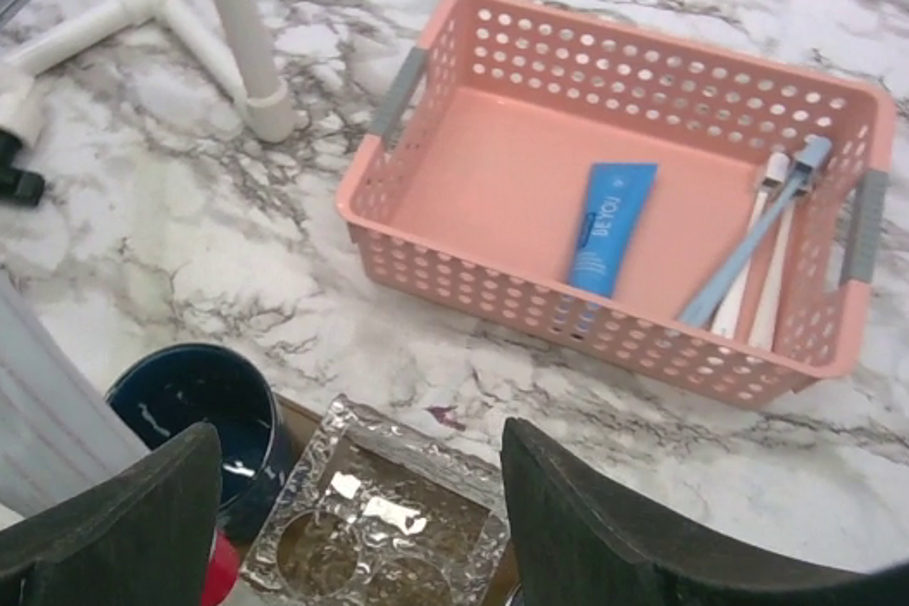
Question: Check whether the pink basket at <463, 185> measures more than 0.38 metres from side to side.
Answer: no

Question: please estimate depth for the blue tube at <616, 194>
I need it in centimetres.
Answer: 46.6 centimetres

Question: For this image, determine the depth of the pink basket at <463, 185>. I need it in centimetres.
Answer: 50.0 centimetres

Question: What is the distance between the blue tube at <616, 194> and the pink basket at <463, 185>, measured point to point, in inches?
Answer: 4.3 inches

